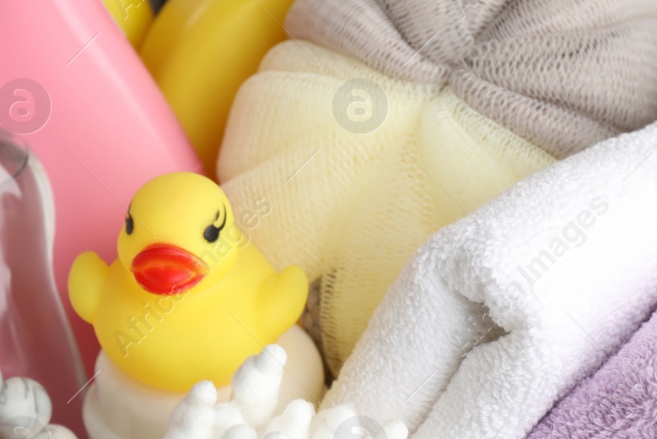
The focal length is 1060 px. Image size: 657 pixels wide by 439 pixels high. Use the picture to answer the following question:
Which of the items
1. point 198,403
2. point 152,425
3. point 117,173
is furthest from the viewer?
point 117,173

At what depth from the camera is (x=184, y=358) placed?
32 cm

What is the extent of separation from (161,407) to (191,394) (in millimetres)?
52

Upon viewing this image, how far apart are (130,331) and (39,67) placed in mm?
119

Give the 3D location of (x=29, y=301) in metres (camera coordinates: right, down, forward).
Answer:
(-0.11, 0.03, 0.37)

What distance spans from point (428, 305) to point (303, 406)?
47mm

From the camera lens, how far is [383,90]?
368mm

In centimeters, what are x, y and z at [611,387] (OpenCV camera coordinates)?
(7, 4, 29)

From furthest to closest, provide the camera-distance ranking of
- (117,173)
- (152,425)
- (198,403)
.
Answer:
1. (117,173)
2. (152,425)
3. (198,403)

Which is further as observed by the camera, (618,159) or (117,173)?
(117,173)

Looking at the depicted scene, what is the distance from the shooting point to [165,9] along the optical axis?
0.44 m

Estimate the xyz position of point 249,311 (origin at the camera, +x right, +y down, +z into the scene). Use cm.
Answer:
(-2, 3, 32)

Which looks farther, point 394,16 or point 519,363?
point 394,16

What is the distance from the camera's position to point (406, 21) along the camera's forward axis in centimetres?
37

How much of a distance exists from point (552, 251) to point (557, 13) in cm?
10

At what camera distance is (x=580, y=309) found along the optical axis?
30 centimetres

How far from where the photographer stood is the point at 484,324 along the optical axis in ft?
1.01

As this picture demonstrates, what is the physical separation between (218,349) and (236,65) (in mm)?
146

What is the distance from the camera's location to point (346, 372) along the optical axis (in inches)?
12.5

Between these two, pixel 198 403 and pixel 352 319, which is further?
pixel 352 319

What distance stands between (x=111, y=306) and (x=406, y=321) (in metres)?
0.09

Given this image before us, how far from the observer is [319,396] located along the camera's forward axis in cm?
35

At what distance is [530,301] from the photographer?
0.28 m
